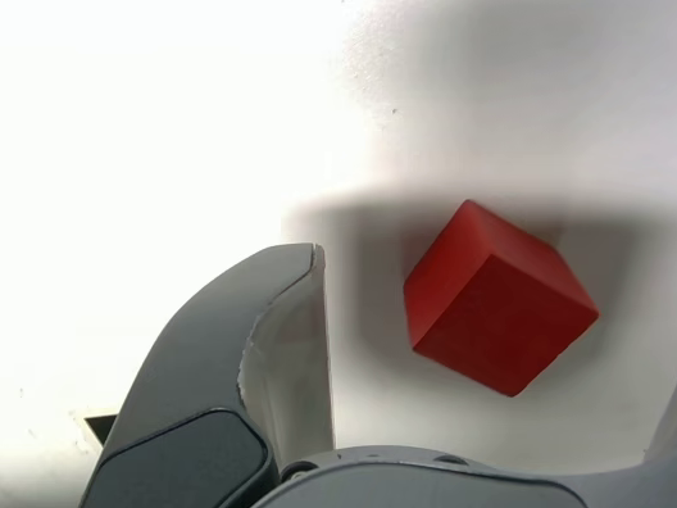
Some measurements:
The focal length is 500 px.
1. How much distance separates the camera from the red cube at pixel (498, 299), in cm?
roughly 14.5 cm
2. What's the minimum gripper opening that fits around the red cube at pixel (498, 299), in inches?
roughly 2.2 in
